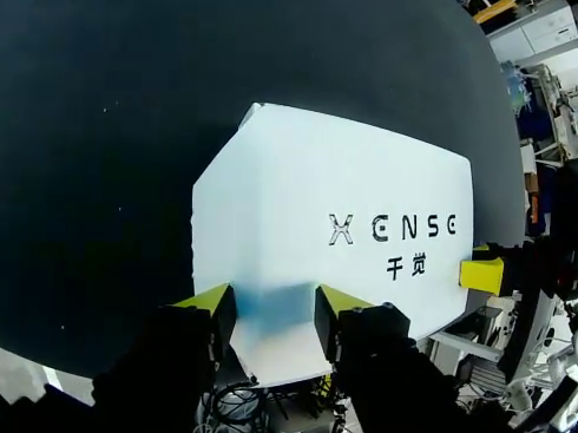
Work out how far the spot at (x=221, y=382) is from the camera's viewpoint. 5.6 inches
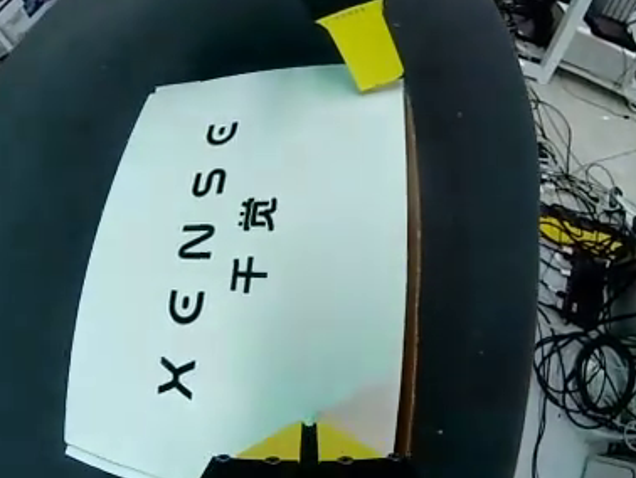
Work out how far the spot at (x=416, y=17) is from the camera's viewpoint. 9.9 inches
